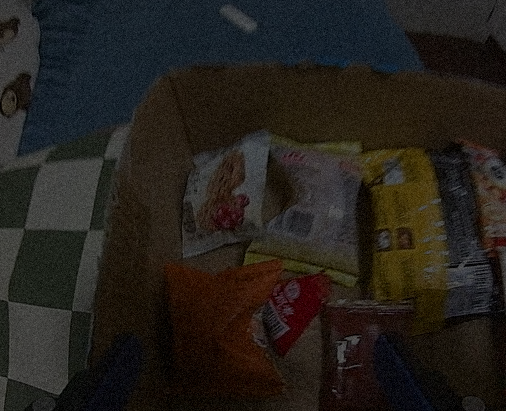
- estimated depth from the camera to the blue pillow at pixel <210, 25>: 94 cm
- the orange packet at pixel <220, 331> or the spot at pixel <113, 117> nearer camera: the orange packet at pixel <220, 331>
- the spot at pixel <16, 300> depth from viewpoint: 25 cm
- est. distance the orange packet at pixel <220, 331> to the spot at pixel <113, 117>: 75 cm
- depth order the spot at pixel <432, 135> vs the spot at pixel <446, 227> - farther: the spot at pixel <432, 135>
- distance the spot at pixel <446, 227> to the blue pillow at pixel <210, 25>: 95 cm
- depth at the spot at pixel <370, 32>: 91 cm
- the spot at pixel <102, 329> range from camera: 15 cm
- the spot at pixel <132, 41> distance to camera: 92 cm
